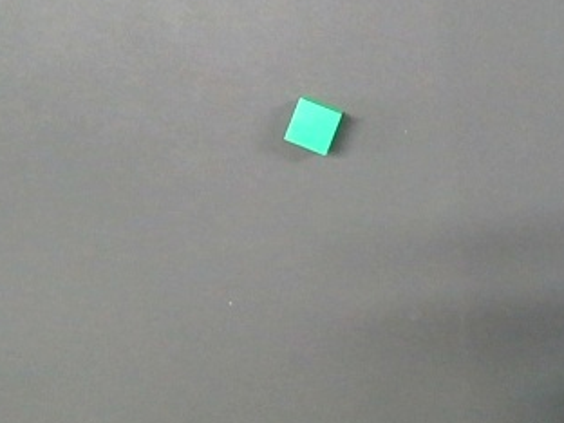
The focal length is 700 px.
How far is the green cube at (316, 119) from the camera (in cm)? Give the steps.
Actual size: about 3.9 cm
Edges: (303, 149), (324, 103)
Apparent size = sqrt((324 - 303)^2 + (149 - 103)^2) = 51 px
Distance from the camera = focal length * actual size / apparent size = 700 * 3.9 / 51 = 53.5 cm
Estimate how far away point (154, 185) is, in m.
0.591
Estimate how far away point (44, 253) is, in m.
0.606
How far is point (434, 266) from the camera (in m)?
0.598
